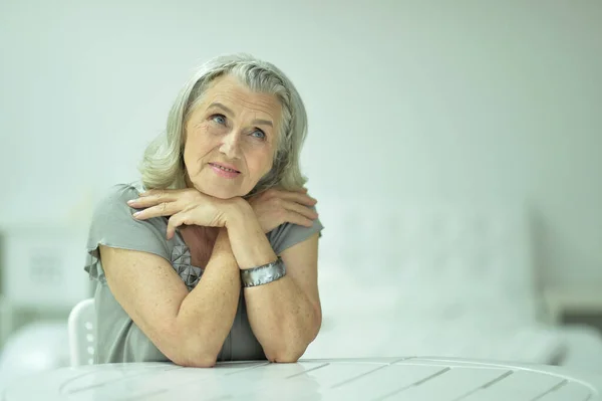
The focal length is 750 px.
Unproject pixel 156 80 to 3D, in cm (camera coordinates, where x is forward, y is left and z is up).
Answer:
(391, 75, 62)

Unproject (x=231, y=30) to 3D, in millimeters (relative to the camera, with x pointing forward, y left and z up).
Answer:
(3916, 363, 883)

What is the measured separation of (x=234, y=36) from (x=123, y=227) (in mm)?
2667

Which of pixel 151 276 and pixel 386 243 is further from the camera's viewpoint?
pixel 386 243

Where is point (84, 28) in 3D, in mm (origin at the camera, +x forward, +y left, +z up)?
(3912, 1125, 893)

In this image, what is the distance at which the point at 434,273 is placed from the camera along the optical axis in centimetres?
368

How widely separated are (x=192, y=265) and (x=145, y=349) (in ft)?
0.60

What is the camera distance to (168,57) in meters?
3.91

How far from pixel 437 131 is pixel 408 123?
0.51 ft

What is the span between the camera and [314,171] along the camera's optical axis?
3.92 m

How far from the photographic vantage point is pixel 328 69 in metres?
3.90

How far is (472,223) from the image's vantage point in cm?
373

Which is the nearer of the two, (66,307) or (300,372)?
(300,372)

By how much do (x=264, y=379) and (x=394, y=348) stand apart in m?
1.67

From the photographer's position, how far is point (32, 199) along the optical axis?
3.93 meters

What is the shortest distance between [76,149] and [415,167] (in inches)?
69.8

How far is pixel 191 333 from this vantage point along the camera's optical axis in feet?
4.32

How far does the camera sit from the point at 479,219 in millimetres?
3729

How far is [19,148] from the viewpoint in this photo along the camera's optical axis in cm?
392

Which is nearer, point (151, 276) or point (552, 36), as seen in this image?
point (151, 276)

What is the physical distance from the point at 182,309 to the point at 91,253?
0.24 meters

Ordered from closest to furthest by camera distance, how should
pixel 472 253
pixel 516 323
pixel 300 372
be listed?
pixel 300 372 → pixel 516 323 → pixel 472 253

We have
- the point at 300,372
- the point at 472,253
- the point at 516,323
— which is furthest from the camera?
the point at 472,253
